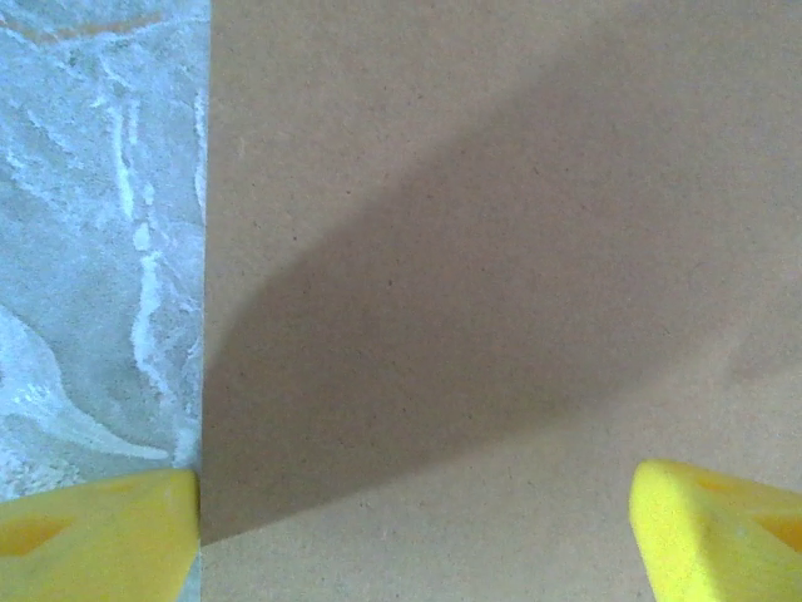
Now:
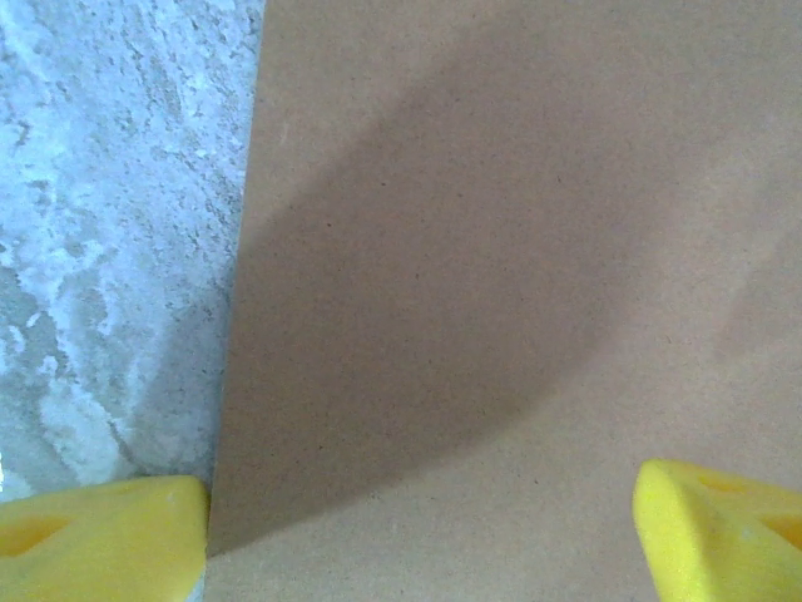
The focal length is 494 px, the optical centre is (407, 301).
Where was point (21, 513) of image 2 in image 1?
on the gripper
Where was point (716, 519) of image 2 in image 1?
on the gripper
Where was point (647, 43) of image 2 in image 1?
out of view
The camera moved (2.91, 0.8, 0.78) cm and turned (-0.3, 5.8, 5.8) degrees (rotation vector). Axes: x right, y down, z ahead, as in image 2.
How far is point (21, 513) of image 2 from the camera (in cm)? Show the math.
Match in image 1: it moves with the camera, so can't triangulate
Depth by eye ≈ 7.0 cm
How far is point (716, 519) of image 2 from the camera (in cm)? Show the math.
Match in image 1: it moves with the camera, so can't triangulate
Depth by eye ≈ 6.9 cm
